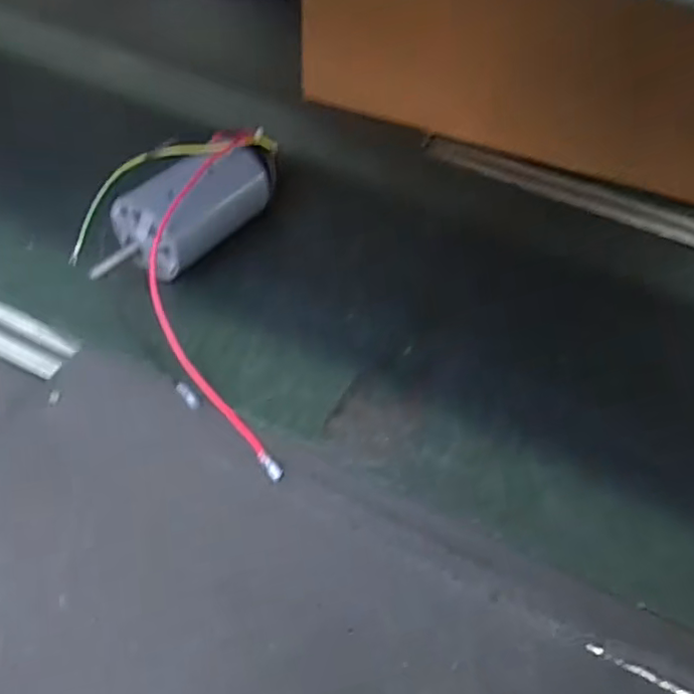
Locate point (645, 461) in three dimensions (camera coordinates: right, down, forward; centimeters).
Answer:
(24.2, 9.3, 50.0)

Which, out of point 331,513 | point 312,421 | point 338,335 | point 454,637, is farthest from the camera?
point 338,335

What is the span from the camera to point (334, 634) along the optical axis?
40.2 centimetres

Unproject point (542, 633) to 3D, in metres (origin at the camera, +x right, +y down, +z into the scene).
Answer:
(0.129, 0.189, 0.407)

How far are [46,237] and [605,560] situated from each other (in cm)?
57.1

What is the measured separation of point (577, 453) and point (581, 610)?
4.90 inches

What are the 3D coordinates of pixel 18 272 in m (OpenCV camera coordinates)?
(-0.306, -0.070, 0.573)

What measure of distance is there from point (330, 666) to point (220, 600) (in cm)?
8.4

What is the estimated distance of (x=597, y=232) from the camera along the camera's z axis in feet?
2.050

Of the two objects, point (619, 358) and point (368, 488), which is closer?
point (368, 488)

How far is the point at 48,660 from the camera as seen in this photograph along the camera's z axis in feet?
1.251

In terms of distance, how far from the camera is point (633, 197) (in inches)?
27.58

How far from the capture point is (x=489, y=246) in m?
0.682

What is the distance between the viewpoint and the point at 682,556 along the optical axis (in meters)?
0.449

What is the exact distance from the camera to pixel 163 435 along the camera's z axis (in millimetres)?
471

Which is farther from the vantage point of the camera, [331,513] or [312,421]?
[312,421]

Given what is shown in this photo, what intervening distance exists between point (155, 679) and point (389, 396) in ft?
0.858

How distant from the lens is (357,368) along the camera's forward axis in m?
0.532

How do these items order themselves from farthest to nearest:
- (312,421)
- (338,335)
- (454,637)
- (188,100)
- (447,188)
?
(188,100), (447,188), (338,335), (312,421), (454,637)

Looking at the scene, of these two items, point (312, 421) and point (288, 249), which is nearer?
point (312, 421)

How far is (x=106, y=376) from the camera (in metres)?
0.502

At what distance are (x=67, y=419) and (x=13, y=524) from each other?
8.5cm

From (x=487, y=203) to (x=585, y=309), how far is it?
0.160 m
